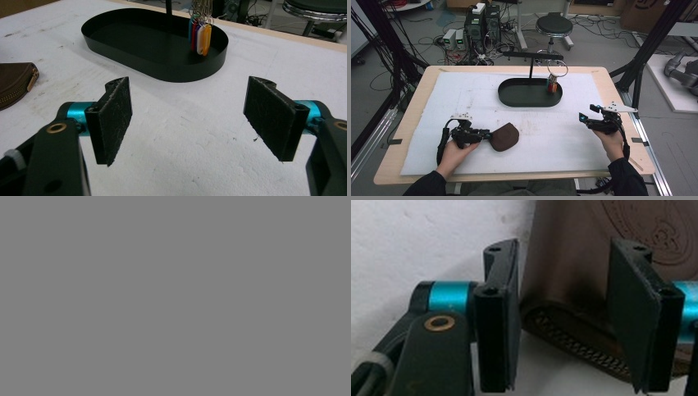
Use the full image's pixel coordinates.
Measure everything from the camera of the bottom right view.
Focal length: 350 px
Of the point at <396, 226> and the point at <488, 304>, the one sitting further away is the point at <396, 226>.
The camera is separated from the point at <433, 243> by 11.8 cm.
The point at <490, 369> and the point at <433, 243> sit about 5.6 cm from each other.
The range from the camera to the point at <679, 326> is 7.4 cm.
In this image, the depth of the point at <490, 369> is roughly 8.0 cm.
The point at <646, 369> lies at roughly 7.9 cm from the camera.
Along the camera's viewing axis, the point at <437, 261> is 11.6 cm out.
